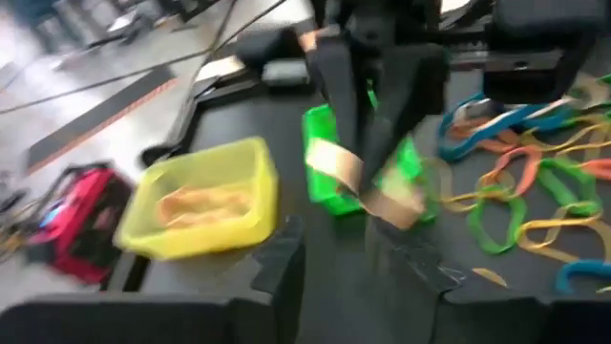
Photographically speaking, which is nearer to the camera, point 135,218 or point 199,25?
point 135,218

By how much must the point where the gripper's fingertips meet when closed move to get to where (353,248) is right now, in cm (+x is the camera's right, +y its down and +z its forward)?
(4.0, 6.3, 23.2)

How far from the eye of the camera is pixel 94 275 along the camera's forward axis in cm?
140.5

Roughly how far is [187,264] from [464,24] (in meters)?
0.551

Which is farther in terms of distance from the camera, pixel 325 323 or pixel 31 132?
pixel 31 132

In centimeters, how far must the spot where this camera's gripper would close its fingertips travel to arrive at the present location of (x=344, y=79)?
9.3

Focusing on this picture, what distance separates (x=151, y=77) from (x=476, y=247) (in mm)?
3230

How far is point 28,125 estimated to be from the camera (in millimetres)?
3089

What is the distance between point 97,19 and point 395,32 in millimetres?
4918

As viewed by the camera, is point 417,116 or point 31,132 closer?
point 417,116

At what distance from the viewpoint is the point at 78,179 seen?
4.869 feet

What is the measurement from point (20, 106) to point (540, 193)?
481.7 centimetres

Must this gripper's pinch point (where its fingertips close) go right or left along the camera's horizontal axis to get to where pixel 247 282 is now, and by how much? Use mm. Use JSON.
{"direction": "left", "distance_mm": 22}

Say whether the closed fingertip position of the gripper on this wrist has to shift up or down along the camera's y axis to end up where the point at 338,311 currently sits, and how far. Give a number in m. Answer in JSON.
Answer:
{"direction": "down", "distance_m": 0.117}

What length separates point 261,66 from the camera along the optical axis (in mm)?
210

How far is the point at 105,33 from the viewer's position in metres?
3.720

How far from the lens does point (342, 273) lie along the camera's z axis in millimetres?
328

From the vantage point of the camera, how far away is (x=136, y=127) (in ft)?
7.881

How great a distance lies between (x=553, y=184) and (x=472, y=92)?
0.170 meters

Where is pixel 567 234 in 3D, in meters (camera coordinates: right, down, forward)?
(0.240, 0.055, 0.283)

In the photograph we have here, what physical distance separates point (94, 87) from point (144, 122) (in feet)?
4.364

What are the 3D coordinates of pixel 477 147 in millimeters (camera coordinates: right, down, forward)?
(205, -33, 371)

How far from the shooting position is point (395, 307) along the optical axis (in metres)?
0.079

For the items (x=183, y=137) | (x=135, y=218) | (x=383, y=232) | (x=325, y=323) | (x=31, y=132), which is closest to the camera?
(x=383, y=232)

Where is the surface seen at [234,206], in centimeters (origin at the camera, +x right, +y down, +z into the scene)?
(-9.9, 4.3, 41.5)

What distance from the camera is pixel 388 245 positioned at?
0.082m

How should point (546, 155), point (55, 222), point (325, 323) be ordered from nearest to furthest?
point (325, 323) → point (546, 155) → point (55, 222)
